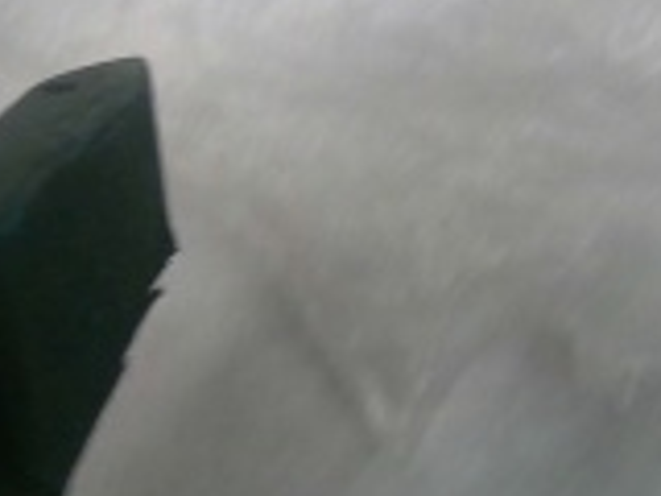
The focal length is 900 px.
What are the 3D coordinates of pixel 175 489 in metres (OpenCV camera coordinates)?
(-0.018, 0.028, 0.112)

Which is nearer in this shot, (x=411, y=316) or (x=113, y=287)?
(x=113, y=287)

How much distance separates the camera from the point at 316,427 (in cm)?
11.4

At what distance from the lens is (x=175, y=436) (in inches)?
4.50

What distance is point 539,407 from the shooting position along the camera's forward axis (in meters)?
0.113

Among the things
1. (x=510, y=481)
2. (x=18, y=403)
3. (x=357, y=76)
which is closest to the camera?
(x=18, y=403)

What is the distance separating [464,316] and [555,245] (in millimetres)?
16

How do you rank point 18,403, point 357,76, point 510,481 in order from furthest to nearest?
1. point 357,76
2. point 510,481
3. point 18,403

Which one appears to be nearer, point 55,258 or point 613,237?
point 55,258

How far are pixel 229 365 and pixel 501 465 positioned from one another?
0.036 metres

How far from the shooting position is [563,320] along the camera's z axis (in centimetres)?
11.6

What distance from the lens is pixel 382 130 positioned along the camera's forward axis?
0.127 metres

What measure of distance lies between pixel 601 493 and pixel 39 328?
0.069 meters

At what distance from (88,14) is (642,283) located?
90 millimetres

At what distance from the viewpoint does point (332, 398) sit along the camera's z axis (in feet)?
0.377

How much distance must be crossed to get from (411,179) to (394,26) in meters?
0.026

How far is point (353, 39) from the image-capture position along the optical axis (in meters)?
0.133

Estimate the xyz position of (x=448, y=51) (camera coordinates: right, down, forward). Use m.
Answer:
(0.018, -0.029, 0.131)

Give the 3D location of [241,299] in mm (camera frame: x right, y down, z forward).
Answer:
(-11, 7, 120)

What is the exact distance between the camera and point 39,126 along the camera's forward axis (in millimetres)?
86

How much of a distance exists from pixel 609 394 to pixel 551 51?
0.051 meters

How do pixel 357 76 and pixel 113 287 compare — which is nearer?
pixel 113 287

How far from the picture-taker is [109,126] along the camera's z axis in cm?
8.8
